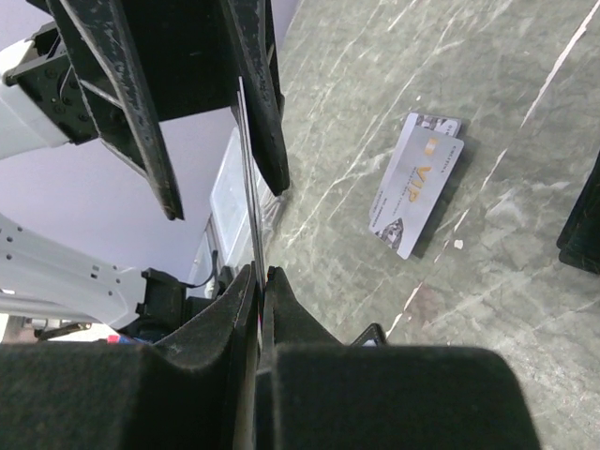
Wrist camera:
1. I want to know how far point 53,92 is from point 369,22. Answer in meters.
0.309
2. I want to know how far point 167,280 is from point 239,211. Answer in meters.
0.132
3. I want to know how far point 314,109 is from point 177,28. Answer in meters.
0.348
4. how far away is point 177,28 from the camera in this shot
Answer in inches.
6.1
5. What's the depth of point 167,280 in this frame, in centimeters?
52.8
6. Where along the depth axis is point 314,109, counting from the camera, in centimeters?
49.1
